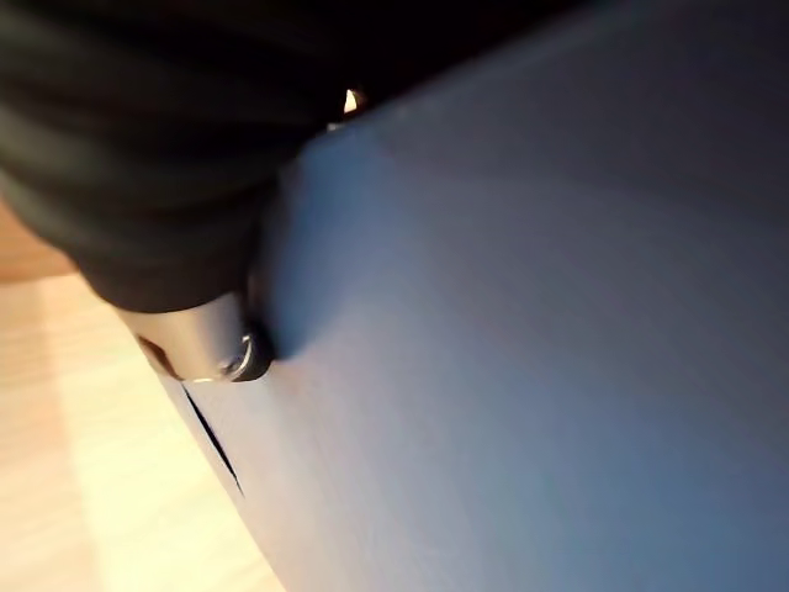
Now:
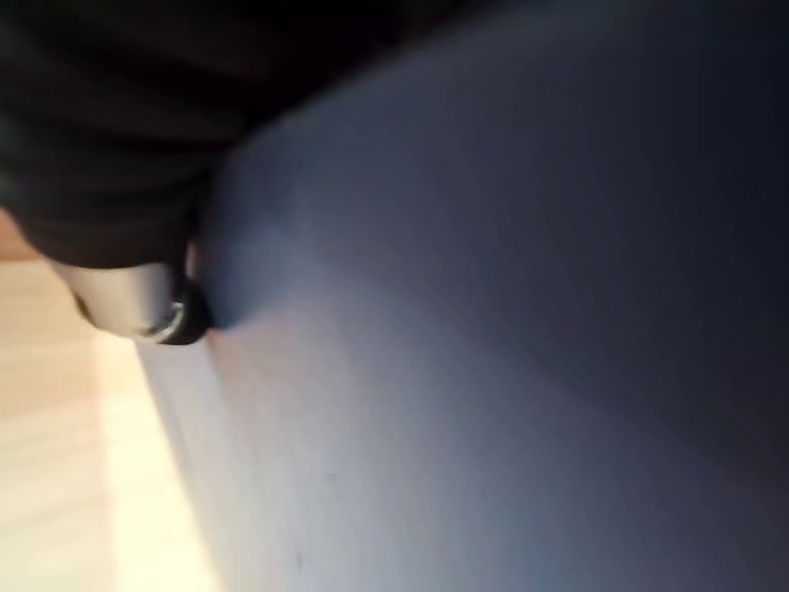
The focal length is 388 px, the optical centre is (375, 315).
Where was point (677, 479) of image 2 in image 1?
out of view
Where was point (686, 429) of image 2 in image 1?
out of view
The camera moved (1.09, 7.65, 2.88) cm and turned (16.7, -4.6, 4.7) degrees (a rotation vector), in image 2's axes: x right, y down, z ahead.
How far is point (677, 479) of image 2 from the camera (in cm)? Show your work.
Same point in image 1: out of view, so can't triangulate
Depth ≈ 3.5 cm
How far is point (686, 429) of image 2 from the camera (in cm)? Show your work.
Same point in image 1: out of view, so can't triangulate
Depth ≈ 3.3 cm
